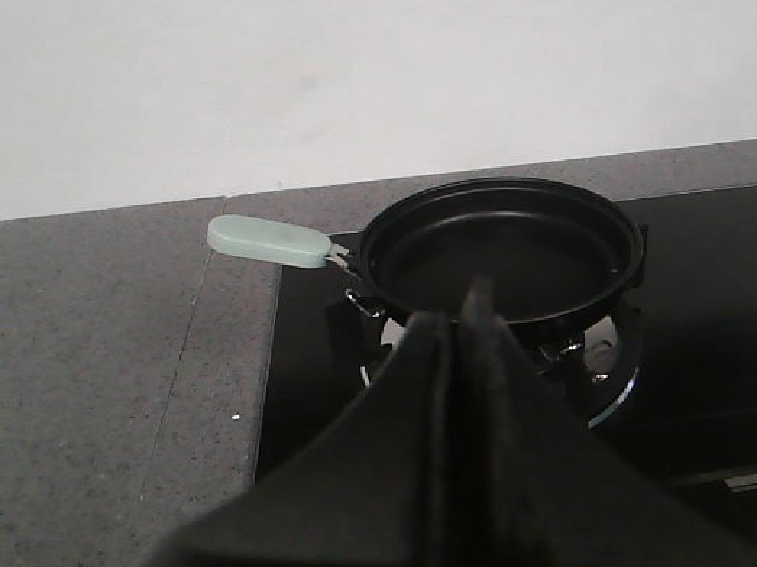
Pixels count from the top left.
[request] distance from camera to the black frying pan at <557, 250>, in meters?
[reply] 0.454m or so.
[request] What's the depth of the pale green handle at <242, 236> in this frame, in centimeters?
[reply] 37.9cm or so.
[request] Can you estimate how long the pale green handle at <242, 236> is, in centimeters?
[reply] close to 6.5cm
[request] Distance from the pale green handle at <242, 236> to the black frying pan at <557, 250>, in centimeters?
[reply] I'd say 19.4cm.
